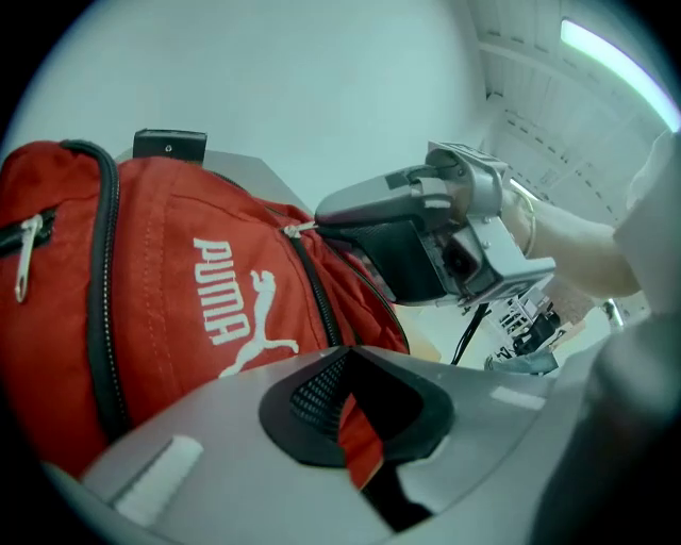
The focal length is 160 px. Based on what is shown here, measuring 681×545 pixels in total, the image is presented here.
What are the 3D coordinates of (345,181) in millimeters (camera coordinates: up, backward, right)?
(650, -1077, 11)

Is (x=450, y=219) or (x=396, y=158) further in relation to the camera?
(x=396, y=158)

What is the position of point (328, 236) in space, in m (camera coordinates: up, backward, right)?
(0.031, -0.143, -0.014)

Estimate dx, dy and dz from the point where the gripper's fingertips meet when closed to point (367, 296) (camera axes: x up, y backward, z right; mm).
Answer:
(16, -119, 27)

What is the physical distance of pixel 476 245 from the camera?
0.297ft

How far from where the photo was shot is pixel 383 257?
0.129 m

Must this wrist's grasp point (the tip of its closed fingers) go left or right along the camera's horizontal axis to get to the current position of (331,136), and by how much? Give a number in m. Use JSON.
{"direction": "left", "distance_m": 0.078}

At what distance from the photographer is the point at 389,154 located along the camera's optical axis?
110.9cm

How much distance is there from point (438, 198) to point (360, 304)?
162mm

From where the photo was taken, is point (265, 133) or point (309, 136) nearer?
point (265, 133)

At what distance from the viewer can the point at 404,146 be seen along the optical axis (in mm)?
1114

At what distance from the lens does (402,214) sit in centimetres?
11.2

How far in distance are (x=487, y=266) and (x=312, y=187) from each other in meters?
1.062

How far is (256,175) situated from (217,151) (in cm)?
29.1

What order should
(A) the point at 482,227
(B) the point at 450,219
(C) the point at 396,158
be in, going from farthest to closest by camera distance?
(C) the point at 396,158 → (B) the point at 450,219 → (A) the point at 482,227

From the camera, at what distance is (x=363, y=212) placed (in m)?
0.112

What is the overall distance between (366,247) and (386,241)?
0.057 feet

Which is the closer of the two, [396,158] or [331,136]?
[331,136]

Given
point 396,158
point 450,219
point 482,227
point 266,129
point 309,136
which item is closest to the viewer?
point 482,227

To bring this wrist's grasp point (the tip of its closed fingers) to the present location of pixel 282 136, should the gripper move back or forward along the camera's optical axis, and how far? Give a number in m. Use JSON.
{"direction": "forward", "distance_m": 0.506}

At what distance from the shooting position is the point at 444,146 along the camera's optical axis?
10.2cm

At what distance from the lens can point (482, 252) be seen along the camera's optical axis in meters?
0.088

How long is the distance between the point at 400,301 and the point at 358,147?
1.147 m

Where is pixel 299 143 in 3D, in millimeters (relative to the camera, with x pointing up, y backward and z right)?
(664, -689, -229)

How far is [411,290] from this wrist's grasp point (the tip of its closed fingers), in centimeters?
6.3

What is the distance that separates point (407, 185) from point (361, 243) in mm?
57

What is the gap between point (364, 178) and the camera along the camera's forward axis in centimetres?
116.0
